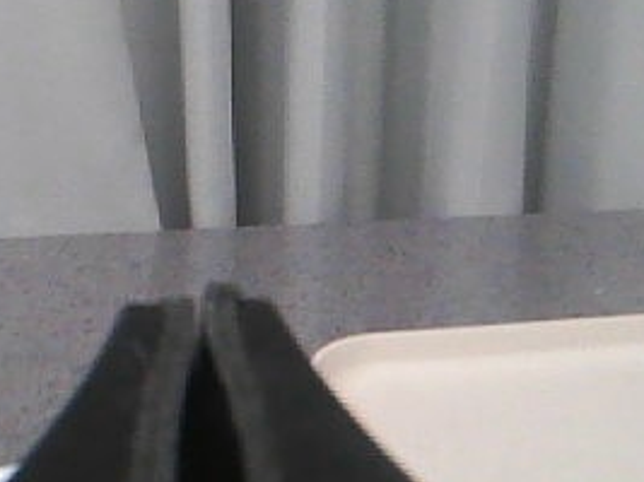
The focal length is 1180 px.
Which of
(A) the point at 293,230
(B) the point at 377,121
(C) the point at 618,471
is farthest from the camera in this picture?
(B) the point at 377,121

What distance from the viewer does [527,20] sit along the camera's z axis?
2.297 ft

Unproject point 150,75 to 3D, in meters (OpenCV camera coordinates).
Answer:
(-0.094, -0.091, 0.642)

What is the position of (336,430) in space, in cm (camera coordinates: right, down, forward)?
(0.1, 1.4, 9.3)

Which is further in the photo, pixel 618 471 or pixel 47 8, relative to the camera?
pixel 47 8

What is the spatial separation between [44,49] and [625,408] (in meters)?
0.34

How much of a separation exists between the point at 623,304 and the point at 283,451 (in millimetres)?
488

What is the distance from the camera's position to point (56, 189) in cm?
63.2

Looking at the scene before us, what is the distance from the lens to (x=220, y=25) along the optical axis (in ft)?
2.09

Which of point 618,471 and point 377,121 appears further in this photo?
point 377,121

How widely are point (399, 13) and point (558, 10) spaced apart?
10.2 centimetres

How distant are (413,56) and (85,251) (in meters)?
0.23

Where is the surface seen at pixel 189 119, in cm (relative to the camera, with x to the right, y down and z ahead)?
(-7.3, -6.7, 65.2)

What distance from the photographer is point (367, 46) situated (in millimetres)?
691

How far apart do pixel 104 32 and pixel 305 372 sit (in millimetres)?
539

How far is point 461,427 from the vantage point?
42.5 centimetres

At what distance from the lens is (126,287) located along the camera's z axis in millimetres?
557

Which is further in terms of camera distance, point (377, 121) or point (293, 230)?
point (377, 121)

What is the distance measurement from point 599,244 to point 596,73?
0.428 feet

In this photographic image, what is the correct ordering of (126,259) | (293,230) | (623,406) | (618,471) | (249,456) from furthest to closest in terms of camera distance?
(293,230), (126,259), (623,406), (618,471), (249,456)

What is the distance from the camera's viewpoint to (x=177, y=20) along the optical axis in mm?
641

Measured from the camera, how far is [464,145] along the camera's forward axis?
696 mm

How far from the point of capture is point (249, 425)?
93 mm
